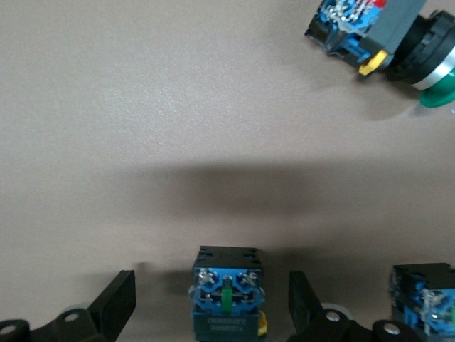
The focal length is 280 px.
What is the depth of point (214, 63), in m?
0.146
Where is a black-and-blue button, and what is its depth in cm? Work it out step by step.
Pixel: (226, 288)
Edge pixels: (189, 293), (264, 293)
Size in the image = 264 - 189 = 75 px
Real size ~ 3.8 cm
Distance = focal length * real size / size in the image = 280 * 3.8 / 75 = 14.2 cm
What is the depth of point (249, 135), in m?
0.152
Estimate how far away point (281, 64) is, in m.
0.147
